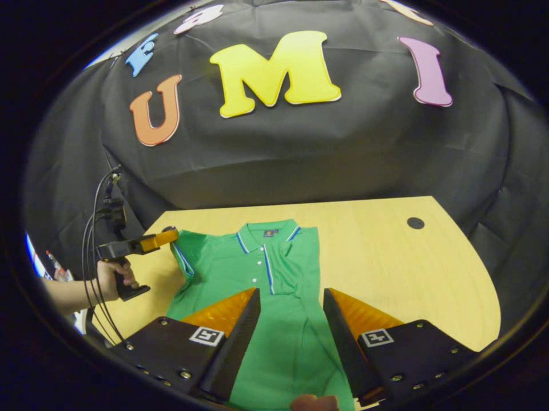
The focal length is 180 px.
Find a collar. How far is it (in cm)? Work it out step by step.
Location: (286, 226)
Opposite edges: (237, 241), (297, 223)
Span in the image = sqrt((297 - 237)^2 + (241 - 223)^2) = 63 px
Real span: about 17.3 cm
Depth = focal length * real span / span in the image = 180 * 17.3 / 63 = 49.4 cm
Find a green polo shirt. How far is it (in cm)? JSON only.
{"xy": [263, 257], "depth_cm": 41.9}
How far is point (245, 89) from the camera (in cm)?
39.2
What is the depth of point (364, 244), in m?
0.423
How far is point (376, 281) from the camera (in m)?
0.326
